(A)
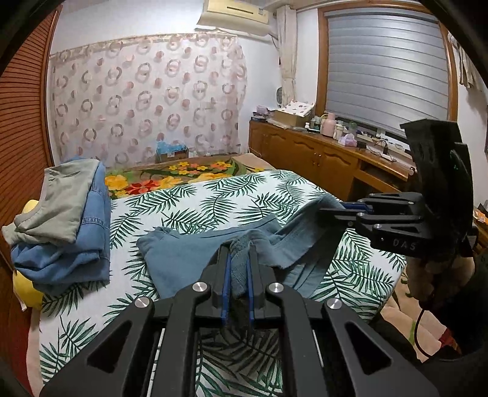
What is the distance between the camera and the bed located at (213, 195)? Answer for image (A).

Approx. 0.44 metres.

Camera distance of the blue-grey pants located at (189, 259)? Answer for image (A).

Approx. 0.24 metres.

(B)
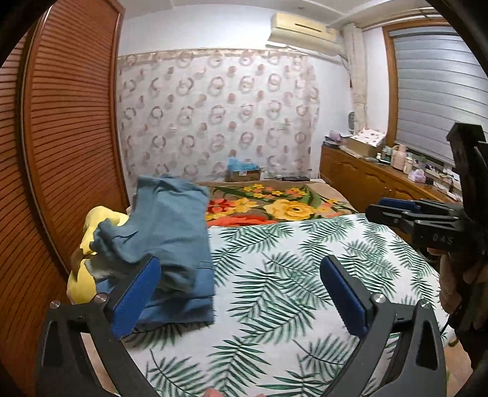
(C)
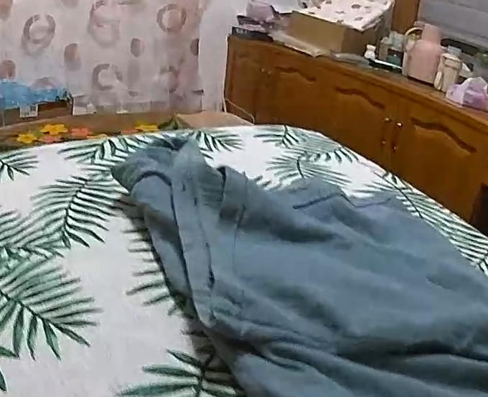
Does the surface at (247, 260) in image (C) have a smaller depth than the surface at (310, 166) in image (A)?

Yep.

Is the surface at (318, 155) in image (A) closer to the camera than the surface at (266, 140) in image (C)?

Nope.

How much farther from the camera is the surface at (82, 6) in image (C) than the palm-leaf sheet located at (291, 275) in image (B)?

1.51 metres.

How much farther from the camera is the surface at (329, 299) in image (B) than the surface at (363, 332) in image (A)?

0.22 metres.

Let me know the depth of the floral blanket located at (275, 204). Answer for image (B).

Approx. 1.20 metres.

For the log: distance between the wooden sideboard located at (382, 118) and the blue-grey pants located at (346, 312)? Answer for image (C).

Approx. 1.48 metres.

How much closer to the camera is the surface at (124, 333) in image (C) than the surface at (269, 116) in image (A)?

1.82 metres.

